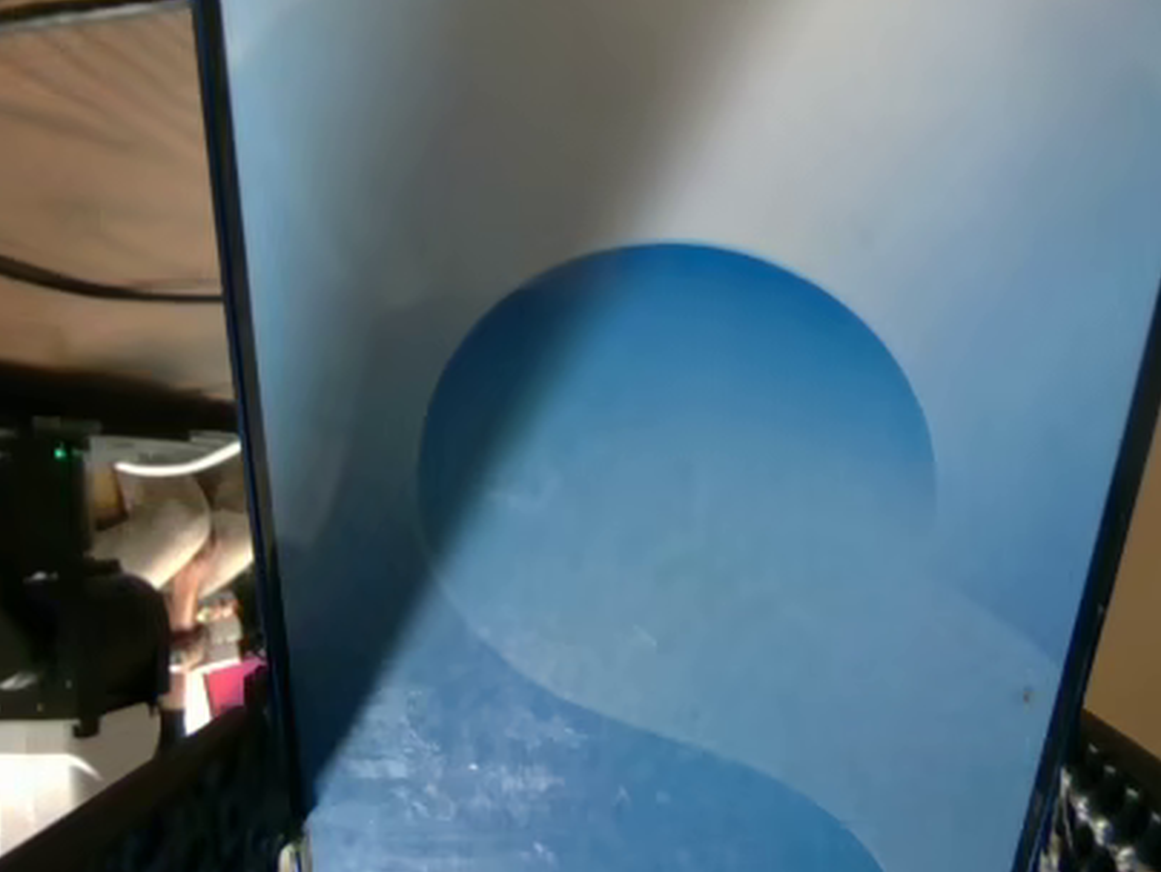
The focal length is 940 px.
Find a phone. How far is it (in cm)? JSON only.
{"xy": [718, 187], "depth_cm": 6.9}
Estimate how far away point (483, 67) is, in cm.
6.8
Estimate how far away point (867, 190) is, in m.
0.069
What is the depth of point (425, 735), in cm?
8.8
